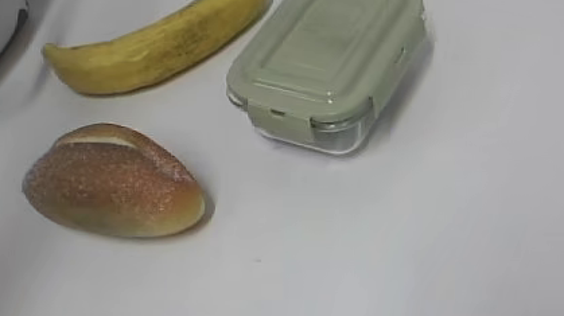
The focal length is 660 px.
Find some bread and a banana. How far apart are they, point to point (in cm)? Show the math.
Bread: pixel (115, 180), depth ≈ 39.0 cm
Banana: pixel (152, 43), depth ≈ 49.6 cm
Difference across the image ≈ 11.5 cm
Depth difference = 49.6 - 39.0 = 10.6 cm
Distance = √(difference across the image² + depth difference²) = √(11.5² + 10.6²) = 15.6 cm
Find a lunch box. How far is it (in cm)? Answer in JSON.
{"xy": [327, 57], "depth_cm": 42.9}
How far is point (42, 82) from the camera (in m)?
0.538
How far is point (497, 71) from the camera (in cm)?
49.2
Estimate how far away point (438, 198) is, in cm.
42.9
